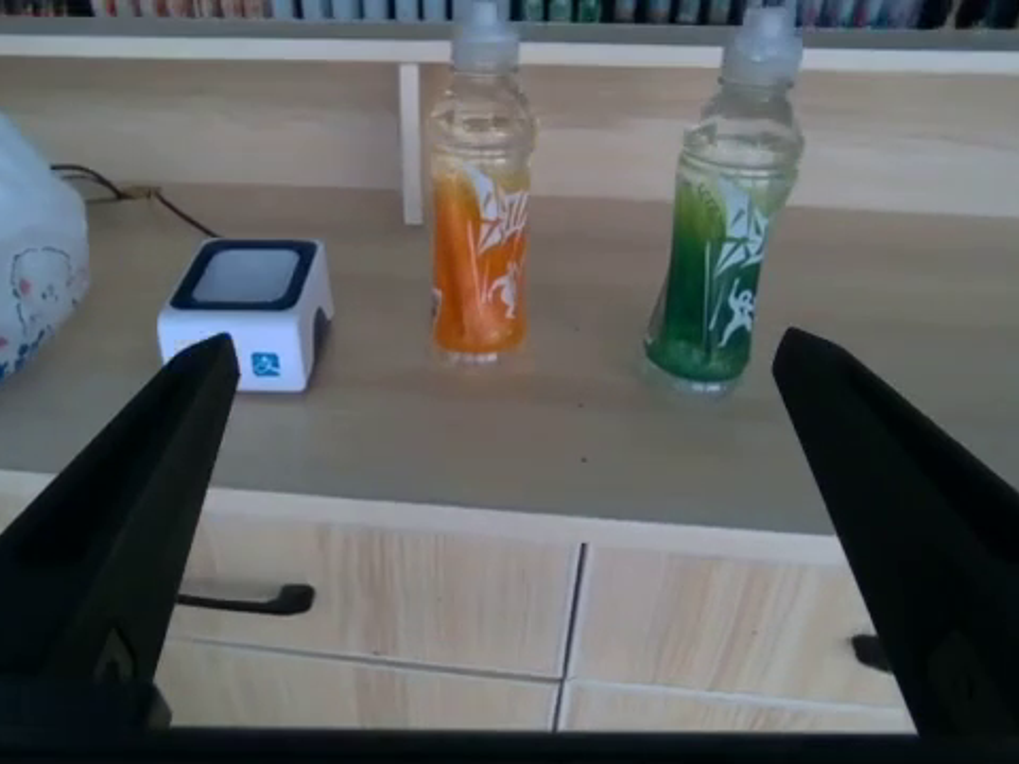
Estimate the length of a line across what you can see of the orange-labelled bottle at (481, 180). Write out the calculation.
Actual size ~ 4.9 cm
Endpoints: (432, 177), (529, 183)
Size in pixels = sqrt((529 - 432)**2 + (183 - 177)**2) = 97 px
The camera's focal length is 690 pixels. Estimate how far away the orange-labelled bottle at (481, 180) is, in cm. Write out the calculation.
Depth = focal length * actual size / size in pixels = 690 * 4.9 / 97 = 34.9 cm
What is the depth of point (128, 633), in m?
0.080
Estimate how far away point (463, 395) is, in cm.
43.0
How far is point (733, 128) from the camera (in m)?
0.320
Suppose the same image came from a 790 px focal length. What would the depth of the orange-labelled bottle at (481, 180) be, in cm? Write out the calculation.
Depth = focal length * actual size / size in pixels = 790 * 4.9 / 97 = 39.9 cm
